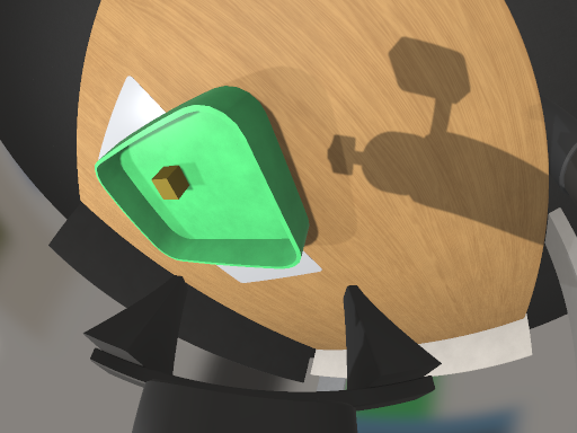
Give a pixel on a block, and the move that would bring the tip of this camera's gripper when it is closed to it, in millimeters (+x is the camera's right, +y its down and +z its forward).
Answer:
[170, 182], offset (-148, -78, 187)

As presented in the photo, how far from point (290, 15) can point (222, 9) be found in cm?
6.3

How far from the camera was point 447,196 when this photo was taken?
22.6cm

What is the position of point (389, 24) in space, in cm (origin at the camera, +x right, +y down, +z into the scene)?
(8.0, -15.2, 12.5)

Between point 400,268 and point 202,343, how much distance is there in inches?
27.11

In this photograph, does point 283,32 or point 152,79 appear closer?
point 283,32

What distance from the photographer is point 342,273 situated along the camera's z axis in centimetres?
39.7

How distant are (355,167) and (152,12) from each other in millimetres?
281

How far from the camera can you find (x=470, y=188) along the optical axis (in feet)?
0.681

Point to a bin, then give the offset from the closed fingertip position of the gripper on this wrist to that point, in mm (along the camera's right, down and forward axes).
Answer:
(216, 182), offset (-86, -78, 206)

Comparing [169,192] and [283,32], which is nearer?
[283,32]

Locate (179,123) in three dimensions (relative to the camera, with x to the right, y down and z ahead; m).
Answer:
(-0.131, -0.112, 0.241)

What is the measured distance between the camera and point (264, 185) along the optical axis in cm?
21.4

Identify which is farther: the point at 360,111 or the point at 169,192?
the point at 169,192

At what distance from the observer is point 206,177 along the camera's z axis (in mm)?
299

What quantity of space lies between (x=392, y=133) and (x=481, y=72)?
0.111 m

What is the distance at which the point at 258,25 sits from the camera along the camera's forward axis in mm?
150

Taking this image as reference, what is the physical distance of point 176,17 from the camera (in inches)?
5.79

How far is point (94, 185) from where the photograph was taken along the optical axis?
0.411 m
